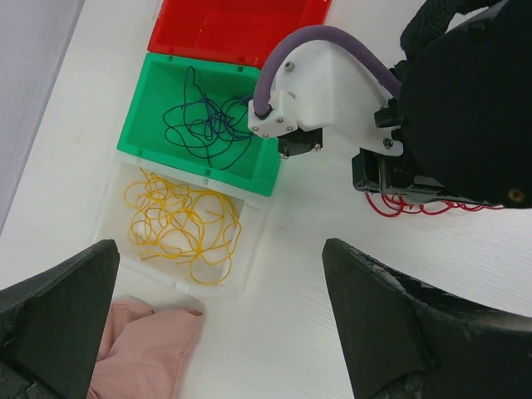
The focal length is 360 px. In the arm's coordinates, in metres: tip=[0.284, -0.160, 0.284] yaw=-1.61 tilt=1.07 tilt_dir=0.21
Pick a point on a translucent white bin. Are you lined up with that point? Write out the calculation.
Translucent white bin: at (170, 273)
Going straight down, the gripper lands at: (322, 247)
Gap right in the picture ~ -0.147 m
Gap up in the picture ~ -0.027 m
Picture right, in the arm's axes = (cos(yaw), sin(yaw)) = (cos(-1.61), sin(-1.61)) = (-0.039, -0.999)
Picture up, in the arm's axes = (-sin(yaw), cos(yaw)) = (0.999, -0.039)
Move = gap right * picture right + gap up * picture up = -0.147 * (-0.039, -0.999) + (-0.027) * (0.999, -0.039) = (-0.021, 0.148) m
Target = tip + move = (0.284, -0.160) + (-0.021, 0.148) = (0.263, -0.012) m
Length of the move = sqrt((-0.021)**2 + 0.148**2) = 0.149 m
Lined up (within 0.02 m)? 0.149 >= 0.02, so no
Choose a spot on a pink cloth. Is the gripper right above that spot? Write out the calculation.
Pink cloth: at (149, 341)
Going straight down, the gripper lands at: (322, 247)
Gap right in the picture ~ -0.189 m
Gap up in the picture ~ -0.105 m
Picture right, in the arm's axes = (cos(yaw), sin(yaw)) = (cos(-1.61), sin(-1.61)) = (-0.039, -0.999)
Picture up, in the arm's axes = (-sin(yaw), cos(yaw)) = (0.999, -0.039)
Move = gap right * picture right + gap up * picture up = -0.189 * (-0.039, -0.999) + (-0.105) * (0.999, -0.039) = (-0.098, 0.193) m
Target = tip + move = (0.284, -0.160) + (-0.098, 0.193) = (0.186, 0.033) m
Length of the move = sqrt((-0.098)**2 + 0.193**2) = 0.216 m
Lined up (within 0.02 m)? 0.216 >= 0.02, so no
